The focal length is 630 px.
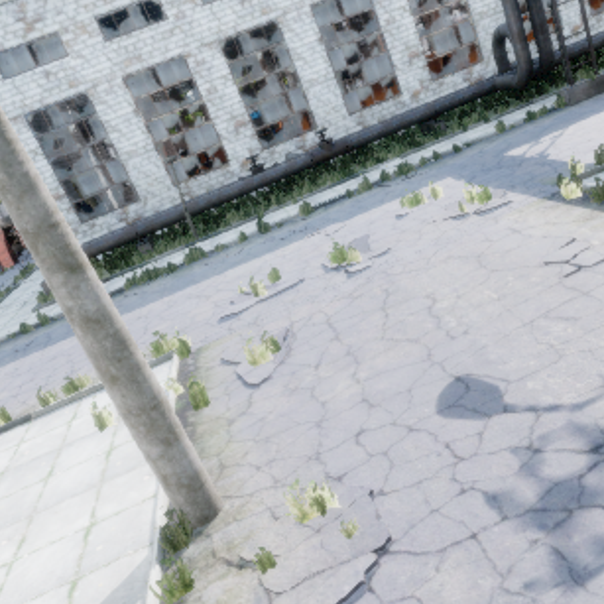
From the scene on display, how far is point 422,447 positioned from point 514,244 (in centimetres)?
588

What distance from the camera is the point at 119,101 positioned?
28.9m

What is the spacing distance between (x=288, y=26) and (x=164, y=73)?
18445 millimetres

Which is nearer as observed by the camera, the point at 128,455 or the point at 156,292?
the point at 128,455

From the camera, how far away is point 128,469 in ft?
30.3

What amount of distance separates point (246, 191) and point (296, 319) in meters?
15.1

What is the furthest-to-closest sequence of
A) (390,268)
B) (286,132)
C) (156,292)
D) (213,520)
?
(286,132), (156,292), (390,268), (213,520)

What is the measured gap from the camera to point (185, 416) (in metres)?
10.2

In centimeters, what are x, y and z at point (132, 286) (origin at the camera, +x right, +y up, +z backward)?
(-543, 50, -2114)

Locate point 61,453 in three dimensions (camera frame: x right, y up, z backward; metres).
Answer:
(-3.91, -2.51, -10.75)

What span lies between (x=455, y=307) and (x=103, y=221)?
2365 cm

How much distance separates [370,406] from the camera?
8.11 metres

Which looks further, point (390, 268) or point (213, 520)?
point (390, 268)

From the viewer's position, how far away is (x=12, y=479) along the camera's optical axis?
34.7ft

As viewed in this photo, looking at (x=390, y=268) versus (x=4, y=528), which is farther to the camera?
(x=390, y=268)

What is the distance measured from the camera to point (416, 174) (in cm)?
2055

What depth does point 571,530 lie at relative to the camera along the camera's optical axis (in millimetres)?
4969

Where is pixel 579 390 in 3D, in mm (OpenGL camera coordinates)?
(3042, -967, -6619)

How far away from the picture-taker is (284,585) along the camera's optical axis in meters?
5.75

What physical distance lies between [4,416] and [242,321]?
5.11m

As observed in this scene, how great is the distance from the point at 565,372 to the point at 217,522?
4317 mm

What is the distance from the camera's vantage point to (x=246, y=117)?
1175 inches

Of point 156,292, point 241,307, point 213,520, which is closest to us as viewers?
point 213,520
